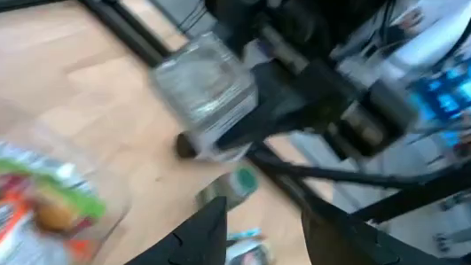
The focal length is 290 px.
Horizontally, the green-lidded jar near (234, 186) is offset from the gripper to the left.
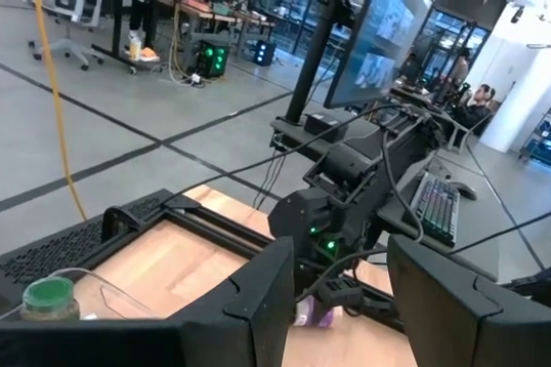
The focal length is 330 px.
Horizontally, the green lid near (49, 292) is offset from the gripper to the left.
